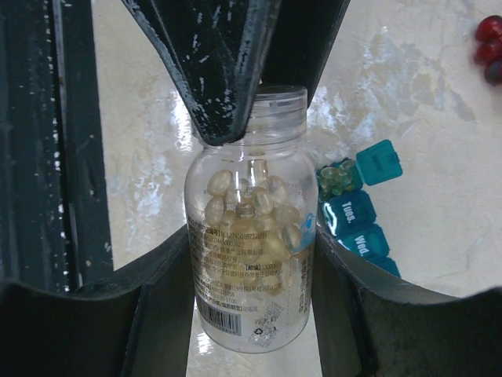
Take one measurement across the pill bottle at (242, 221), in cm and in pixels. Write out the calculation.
Real size: about 4.7 cm
Opposite edges: (188, 227), (316, 213)
Apparent size = sqrt((316 - 188)^2 + (227 - 213)^2) = 129 px
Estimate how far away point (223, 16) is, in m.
0.07
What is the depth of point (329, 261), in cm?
10.3
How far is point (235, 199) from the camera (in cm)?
9.9
